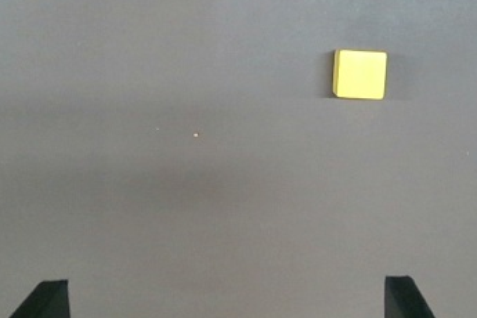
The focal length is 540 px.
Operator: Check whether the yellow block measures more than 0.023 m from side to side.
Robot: yes
